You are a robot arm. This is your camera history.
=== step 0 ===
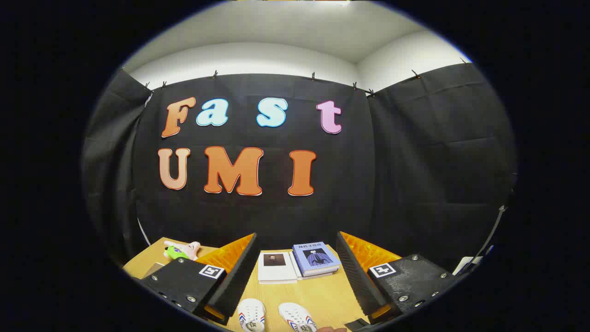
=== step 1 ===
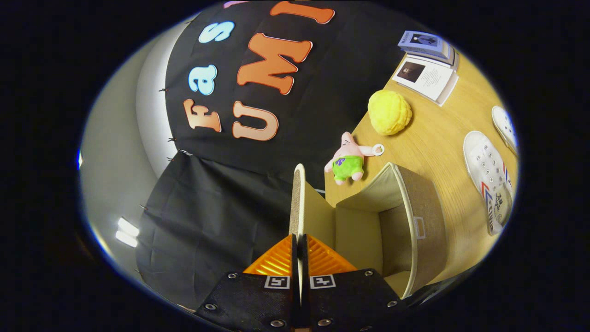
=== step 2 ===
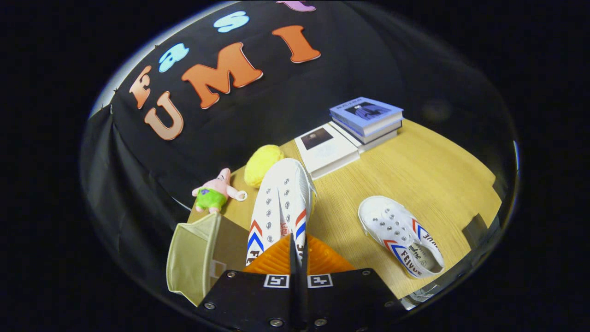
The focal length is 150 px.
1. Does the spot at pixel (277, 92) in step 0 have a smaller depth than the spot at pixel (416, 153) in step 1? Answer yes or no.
no
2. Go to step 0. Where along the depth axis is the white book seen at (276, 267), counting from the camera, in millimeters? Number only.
518
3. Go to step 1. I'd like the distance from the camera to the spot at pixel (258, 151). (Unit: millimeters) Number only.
1013
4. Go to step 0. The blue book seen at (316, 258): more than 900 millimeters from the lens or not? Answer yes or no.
no
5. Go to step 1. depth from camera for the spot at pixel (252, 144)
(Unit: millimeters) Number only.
970
